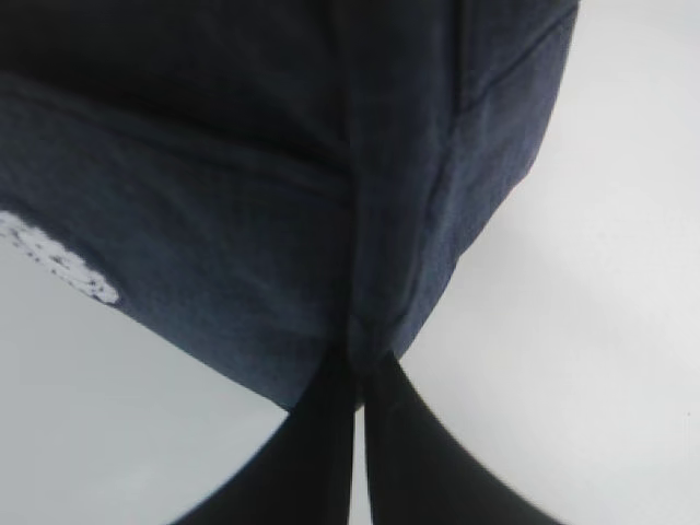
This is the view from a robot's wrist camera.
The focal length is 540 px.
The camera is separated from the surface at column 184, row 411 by 186 mm.
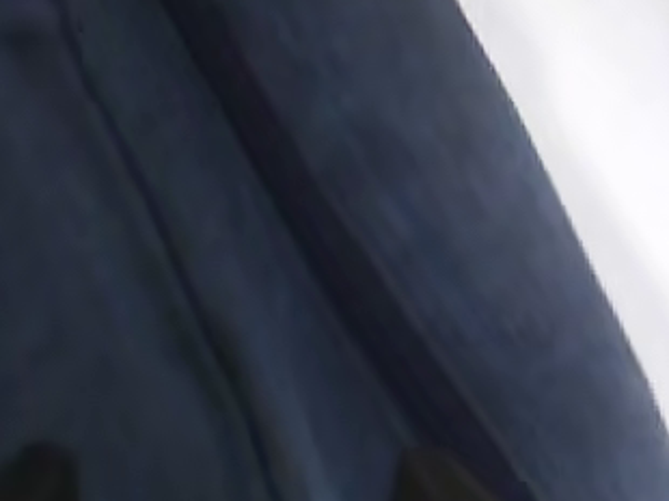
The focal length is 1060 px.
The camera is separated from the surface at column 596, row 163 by 488 mm.
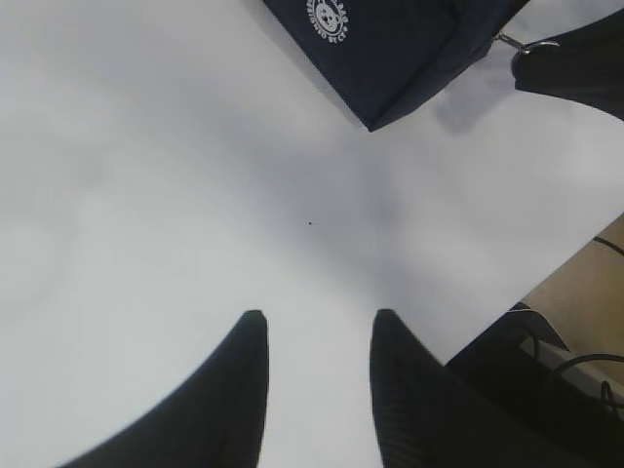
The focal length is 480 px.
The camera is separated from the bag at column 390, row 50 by 269 mm.
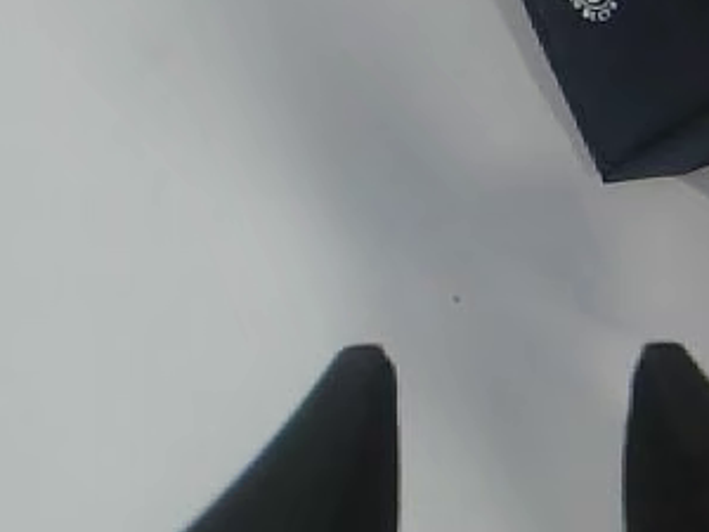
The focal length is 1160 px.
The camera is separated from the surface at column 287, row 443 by 100 mm.
